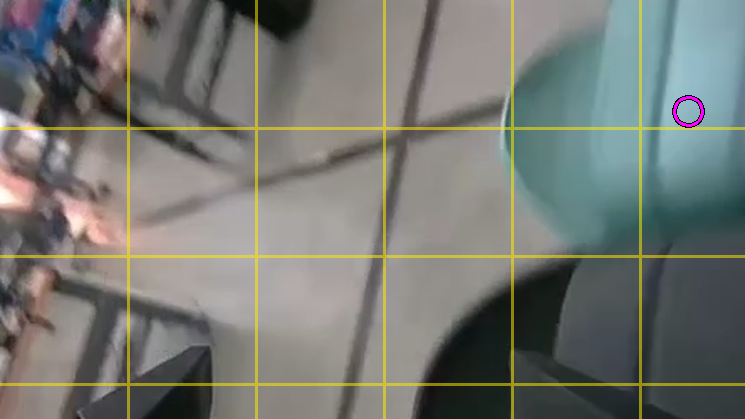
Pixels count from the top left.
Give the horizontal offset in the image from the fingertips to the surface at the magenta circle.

91 millimetres right.

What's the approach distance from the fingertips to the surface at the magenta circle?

59 millimetres forward.

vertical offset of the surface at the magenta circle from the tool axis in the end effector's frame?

Nudge it 49 millimetres up.

